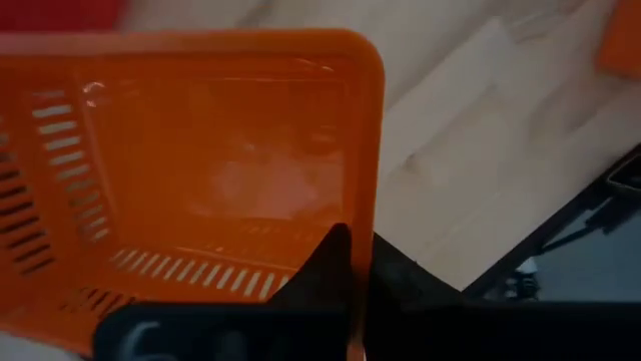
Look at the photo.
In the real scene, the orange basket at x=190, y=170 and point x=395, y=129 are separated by 18.3 centimeters, point to point.
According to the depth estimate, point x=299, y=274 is 7.0 centimeters from the camera.
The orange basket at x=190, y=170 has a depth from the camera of 19.4 centimeters.
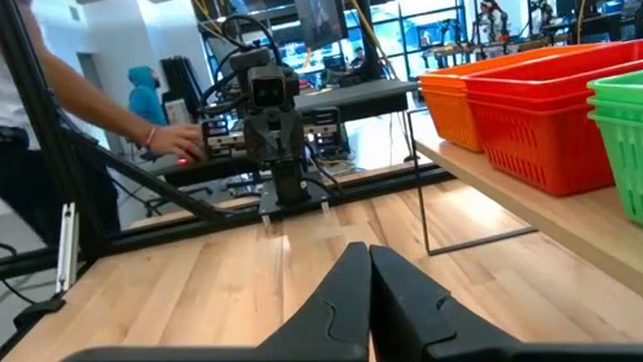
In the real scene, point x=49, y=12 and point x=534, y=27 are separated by 485.4 centimeters, point to point.
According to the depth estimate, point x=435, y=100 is 40.0 centimeters from the camera.
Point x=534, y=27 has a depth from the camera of 397.0 centimeters.
